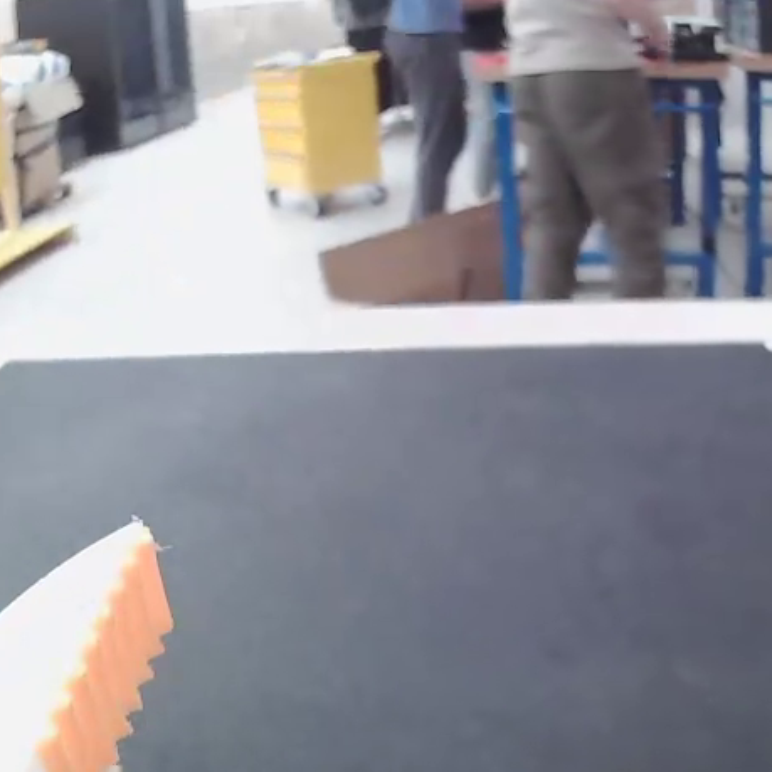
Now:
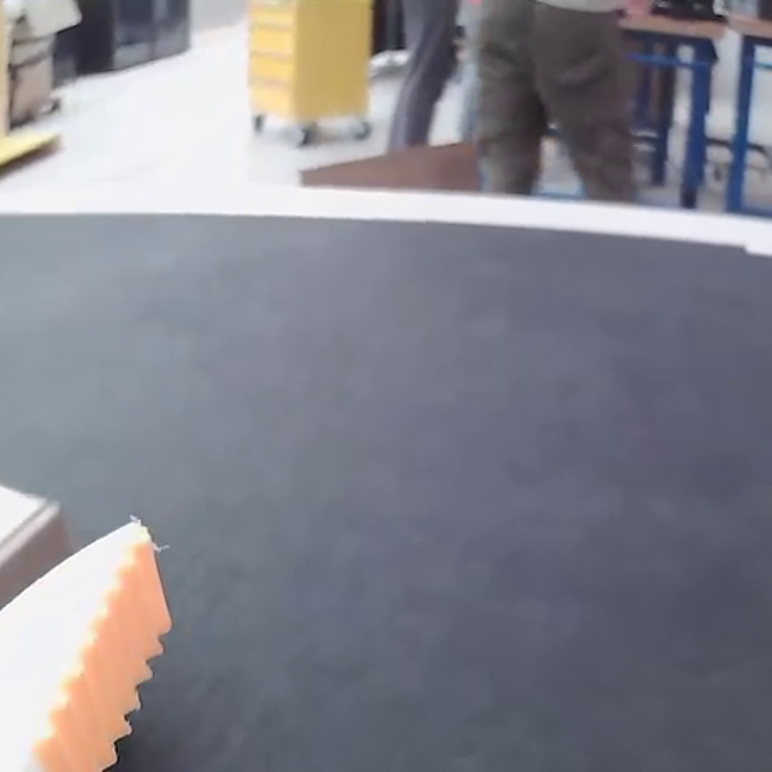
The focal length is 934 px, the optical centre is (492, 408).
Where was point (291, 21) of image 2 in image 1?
[297, 91]
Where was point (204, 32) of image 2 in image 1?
[210, 100]
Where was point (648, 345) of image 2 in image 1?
[673, 481]
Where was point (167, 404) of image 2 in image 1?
[208, 594]
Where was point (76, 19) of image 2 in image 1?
[78, 103]
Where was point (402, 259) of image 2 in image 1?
[425, 398]
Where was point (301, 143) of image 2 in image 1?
[318, 215]
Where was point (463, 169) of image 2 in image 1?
[482, 233]
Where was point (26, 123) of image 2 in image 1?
[38, 212]
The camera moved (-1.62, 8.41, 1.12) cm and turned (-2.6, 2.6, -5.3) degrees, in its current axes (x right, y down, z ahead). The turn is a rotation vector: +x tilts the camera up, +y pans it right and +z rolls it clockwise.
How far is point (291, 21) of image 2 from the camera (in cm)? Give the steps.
In image 1: (297, 91)
Lens distortion: too large to triangulate
Estimated depth ≈ 497.3 cm
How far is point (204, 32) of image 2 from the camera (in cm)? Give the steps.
In image 1: (210, 100)
Lens distortion: too large to triangulate
Estimated depth ≈ 789.8 cm
